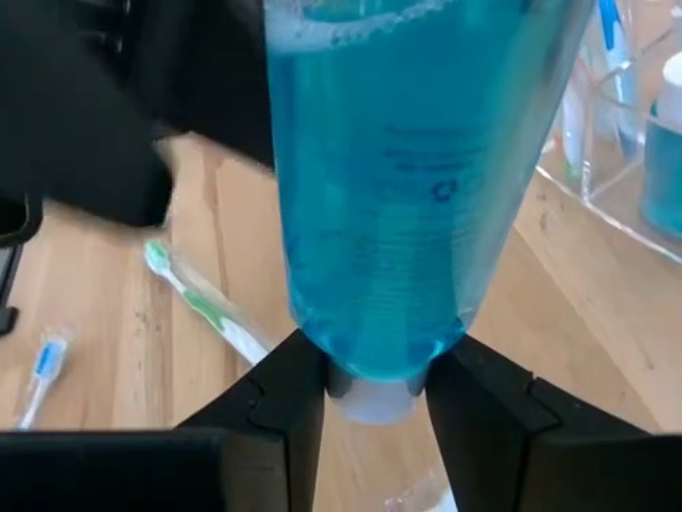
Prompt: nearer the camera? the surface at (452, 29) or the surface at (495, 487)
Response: The surface at (452, 29)

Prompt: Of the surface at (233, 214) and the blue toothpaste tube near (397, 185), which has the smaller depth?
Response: The blue toothpaste tube near (397, 185)

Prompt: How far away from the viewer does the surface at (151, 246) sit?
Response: Roughly 14.4 in

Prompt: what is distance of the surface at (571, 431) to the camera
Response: Roughly 2.3 in

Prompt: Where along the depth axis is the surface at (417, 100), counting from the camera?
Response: Roughly 1.9 in

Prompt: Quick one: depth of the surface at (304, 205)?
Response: Roughly 2.5 in

